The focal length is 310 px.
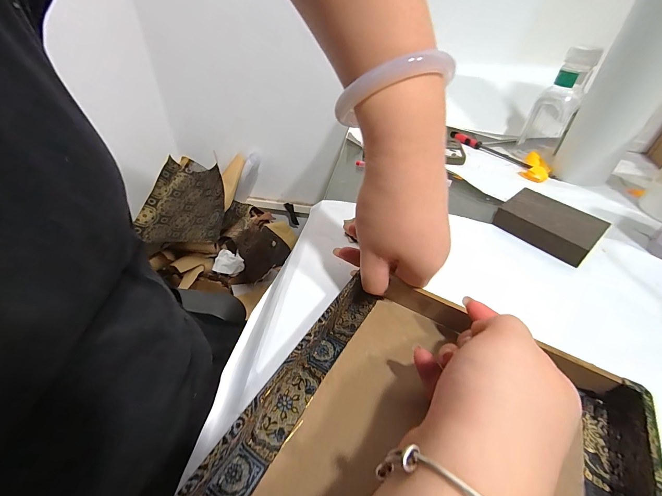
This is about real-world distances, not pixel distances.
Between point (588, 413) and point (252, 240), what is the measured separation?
29.62 inches

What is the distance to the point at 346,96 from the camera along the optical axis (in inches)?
8.24

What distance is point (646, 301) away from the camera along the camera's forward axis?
11.71 inches

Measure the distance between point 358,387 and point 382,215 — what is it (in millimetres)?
123

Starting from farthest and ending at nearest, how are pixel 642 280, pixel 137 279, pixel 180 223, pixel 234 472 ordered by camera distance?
pixel 180 223
pixel 642 280
pixel 137 279
pixel 234 472

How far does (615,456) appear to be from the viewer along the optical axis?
7.61 inches

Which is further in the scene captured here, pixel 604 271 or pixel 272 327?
pixel 604 271

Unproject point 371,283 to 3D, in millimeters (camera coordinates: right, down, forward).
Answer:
(32, 28, 246)

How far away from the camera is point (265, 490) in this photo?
0.18 metres

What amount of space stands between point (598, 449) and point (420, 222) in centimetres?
18.0

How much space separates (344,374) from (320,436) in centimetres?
4.3

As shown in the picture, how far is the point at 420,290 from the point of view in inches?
10.14

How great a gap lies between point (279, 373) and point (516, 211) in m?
0.32

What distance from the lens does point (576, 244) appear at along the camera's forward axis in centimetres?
32.0

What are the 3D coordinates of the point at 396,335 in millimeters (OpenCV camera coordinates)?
(54, 71, 253)

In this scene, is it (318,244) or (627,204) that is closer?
(318,244)

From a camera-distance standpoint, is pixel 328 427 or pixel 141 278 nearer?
pixel 328 427

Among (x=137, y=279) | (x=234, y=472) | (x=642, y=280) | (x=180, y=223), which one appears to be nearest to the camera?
(x=234, y=472)

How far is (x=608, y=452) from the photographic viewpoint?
19.4 centimetres

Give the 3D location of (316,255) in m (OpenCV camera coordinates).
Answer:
(-0.016, 0.008, 0.325)

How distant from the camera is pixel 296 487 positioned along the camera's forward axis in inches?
6.96

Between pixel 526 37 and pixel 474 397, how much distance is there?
0.73 m

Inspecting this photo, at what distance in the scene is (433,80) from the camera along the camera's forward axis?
0.638ft
